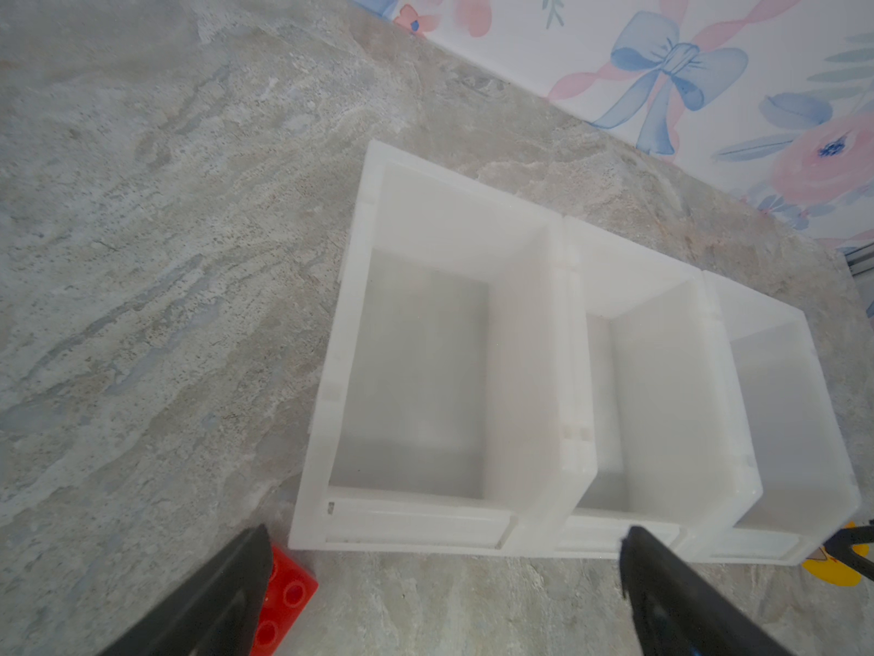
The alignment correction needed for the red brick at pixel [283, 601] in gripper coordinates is 7.0 cm to the left and 8.4 cm down.
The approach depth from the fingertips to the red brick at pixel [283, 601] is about 3.6 cm.
